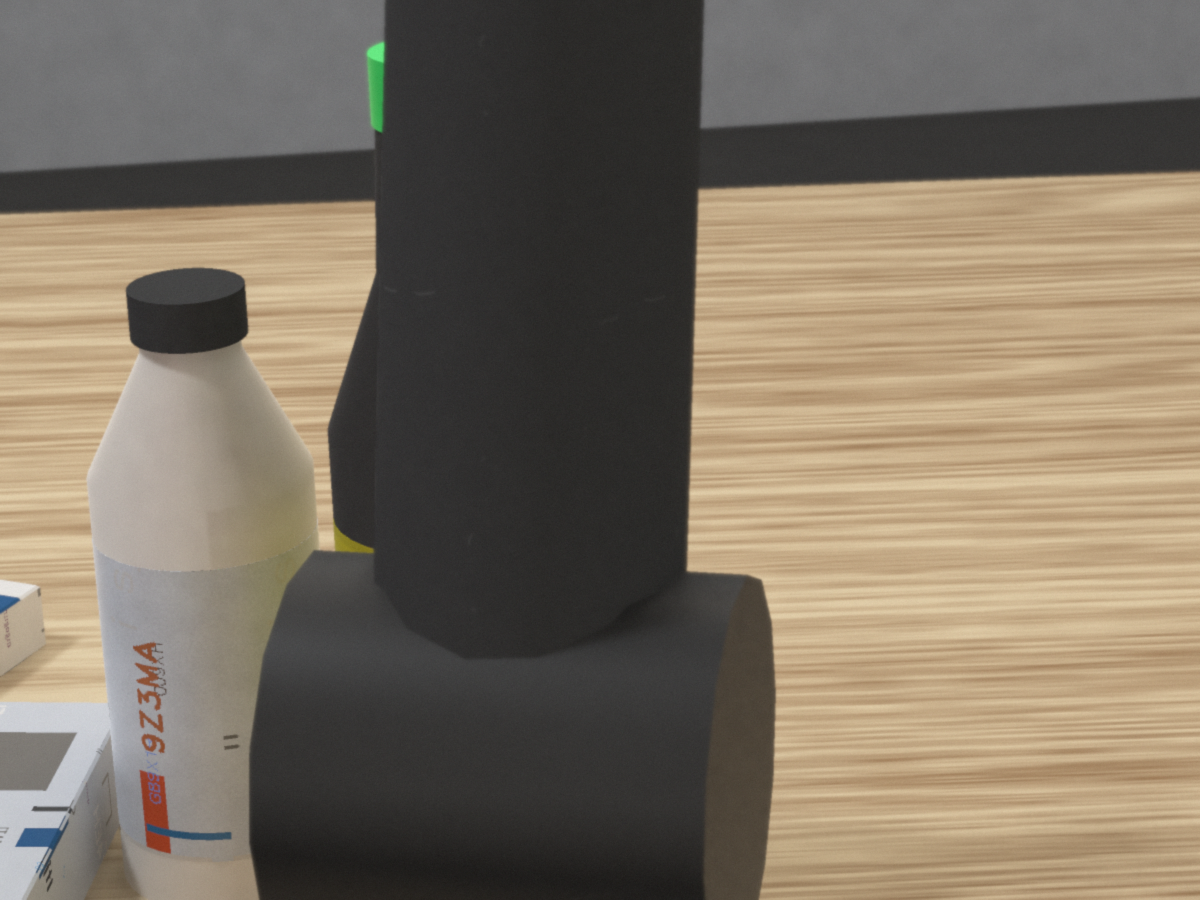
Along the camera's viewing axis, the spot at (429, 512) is 47.6 centimetres out.
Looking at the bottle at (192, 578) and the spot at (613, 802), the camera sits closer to the spot at (613, 802).
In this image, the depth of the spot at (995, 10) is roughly 425.6 centimetres.
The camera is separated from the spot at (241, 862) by 82.4 centimetres.
